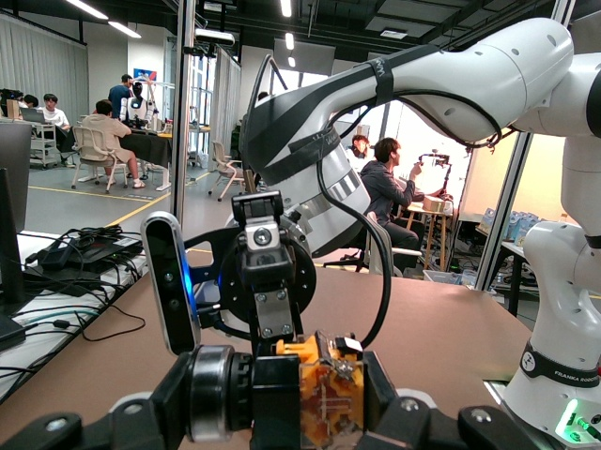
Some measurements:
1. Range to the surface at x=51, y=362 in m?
0.718
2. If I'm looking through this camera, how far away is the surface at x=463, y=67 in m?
0.416
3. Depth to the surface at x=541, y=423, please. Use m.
0.703
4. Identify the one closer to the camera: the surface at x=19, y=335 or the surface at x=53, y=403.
surface at x=53, y=403
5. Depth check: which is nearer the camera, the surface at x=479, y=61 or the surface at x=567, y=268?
surface at x=479, y=61
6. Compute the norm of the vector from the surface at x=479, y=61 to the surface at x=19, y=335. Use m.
0.974
